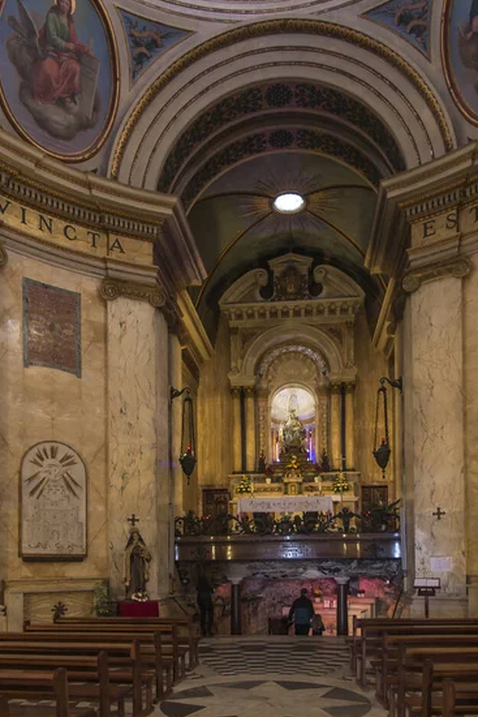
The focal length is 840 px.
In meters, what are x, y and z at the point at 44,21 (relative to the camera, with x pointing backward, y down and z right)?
(-14.52, -5.80, -3.34)

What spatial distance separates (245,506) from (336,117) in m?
8.53

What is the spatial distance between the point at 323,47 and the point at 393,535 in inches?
380

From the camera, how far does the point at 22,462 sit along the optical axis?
13411mm

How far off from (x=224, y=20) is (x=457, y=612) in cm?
1158

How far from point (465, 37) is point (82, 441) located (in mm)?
9642

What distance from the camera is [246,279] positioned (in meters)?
26.5

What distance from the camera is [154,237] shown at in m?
15.9

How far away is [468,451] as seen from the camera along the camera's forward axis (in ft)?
44.7

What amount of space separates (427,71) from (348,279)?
11.1 metres

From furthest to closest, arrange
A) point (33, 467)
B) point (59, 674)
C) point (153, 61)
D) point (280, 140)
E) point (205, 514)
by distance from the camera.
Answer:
point (205, 514)
point (280, 140)
point (153, 61)
point (33, 467)
point (59, 674)

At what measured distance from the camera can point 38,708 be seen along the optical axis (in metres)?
6.14

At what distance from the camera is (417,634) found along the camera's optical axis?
869 centimetres

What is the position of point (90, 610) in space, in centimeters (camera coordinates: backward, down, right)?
(-1382, 414, -244)

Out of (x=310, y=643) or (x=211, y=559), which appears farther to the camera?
(x=211, y=559)

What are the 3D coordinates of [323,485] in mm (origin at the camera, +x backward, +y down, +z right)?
(-24563, 3700, 2467)

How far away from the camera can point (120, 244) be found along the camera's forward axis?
15.5m

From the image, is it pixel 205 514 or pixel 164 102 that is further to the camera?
pixel 205 514

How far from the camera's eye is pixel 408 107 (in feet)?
50.9

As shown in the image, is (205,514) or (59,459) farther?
(205,514)

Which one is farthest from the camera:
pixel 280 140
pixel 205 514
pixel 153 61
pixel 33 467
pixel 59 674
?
pixel 205 514

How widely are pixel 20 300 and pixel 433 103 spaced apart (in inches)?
316

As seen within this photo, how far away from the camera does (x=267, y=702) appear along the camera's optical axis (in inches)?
357
